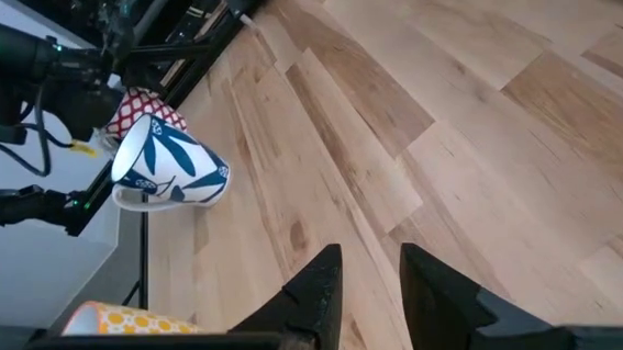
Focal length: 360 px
**how far to the yellow-dotted mug at x=98, y=318 from gripper tips in each direction
Use a full sentence.**
To touch the yellow-dotted mug at x=98, y=318, the robot must shift its gripper 197 millimeters left, 128 millimeters down and 127 millimeters forward.

**Find: distance between gripper tips and the blue-leaf mug at x=167, y=166. Use a full sentence.**
Measured from the fingertips, the blue-leaf mug at x=167, y=166 is 328 millimeters away.

**Depth of the white handle at x=145, y=207 from the viewer? Use a full sentence.**
The white handle at x=145, y=207 has a depth from the camera of 421 millimeters.

**Camera view: the white handle at x=145, y=207 left or right of the gripper? Use a full sentence.**
Measured against the claw, the white handle at x=145, y=207 lies left.

